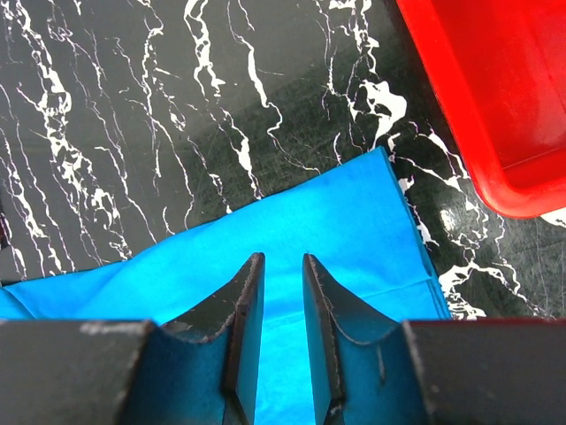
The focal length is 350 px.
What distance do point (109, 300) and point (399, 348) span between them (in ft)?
1.390

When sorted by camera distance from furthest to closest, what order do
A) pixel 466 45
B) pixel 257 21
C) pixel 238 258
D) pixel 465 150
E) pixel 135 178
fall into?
pixel 135 178, pixel 238 258, pixel 257 21, pixel 466 45, pixel 465 150

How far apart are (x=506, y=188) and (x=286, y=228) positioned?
17.2 cm

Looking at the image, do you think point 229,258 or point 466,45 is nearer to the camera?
point 466,45

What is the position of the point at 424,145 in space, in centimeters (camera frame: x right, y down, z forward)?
(10.0, -5.2, 25.2)

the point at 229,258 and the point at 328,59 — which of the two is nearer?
the point at 328,59

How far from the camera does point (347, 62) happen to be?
0.263 meters

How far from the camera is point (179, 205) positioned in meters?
0.345

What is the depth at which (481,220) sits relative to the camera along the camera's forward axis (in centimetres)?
24.6

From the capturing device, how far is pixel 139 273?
0.372m

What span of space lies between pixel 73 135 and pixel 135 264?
16.2cm

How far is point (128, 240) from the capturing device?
378 millimetres

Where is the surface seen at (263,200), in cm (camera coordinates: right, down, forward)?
(-2.1, -1.4, 30.5)

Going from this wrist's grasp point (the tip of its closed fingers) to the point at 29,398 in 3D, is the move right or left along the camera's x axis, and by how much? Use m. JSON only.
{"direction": "left", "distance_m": 0.021}

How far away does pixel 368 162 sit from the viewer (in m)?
0.262

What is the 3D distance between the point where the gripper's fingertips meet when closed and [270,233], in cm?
15.9

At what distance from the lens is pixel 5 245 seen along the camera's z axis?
0.466m

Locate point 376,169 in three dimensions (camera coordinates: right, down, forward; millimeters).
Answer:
(67, -35, 260)

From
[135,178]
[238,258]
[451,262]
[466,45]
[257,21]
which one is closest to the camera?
[466,45]

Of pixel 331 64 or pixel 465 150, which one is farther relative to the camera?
pixel 331 64

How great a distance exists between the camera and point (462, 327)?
3.4cm

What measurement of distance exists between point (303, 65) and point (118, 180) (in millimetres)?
231

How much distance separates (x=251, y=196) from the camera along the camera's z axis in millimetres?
312

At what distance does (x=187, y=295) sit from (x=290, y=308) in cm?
11.3

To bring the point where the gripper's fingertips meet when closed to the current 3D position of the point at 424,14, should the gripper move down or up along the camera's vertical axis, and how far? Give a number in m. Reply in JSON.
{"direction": "up", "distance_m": 0.119}

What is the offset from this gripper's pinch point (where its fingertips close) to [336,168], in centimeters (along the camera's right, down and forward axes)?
(4.1, -5.7, 12.5)

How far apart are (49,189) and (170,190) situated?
0.183 meters
